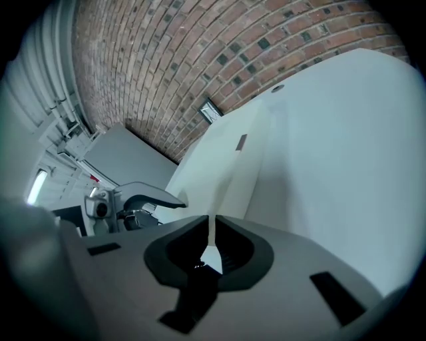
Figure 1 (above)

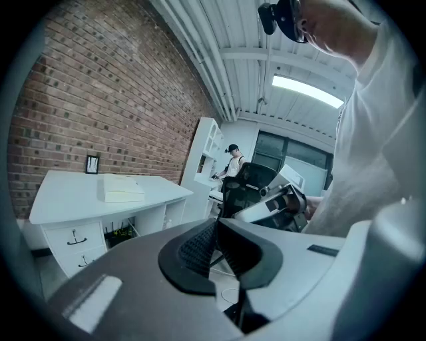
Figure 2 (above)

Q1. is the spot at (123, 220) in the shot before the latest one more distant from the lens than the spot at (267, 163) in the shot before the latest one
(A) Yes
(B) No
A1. (B) No

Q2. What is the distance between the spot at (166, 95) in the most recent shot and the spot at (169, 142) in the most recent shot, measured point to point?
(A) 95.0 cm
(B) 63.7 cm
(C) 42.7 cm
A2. (B) 63.7 cm

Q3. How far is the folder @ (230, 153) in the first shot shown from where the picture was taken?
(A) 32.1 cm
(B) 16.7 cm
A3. (B) 16.7 cm

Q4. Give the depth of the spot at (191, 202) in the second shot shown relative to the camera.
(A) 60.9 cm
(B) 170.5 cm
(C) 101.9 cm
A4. (B) 170.5 cm

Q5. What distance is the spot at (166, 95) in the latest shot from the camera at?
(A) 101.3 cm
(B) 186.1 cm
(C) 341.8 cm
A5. (A) 101.3 cm

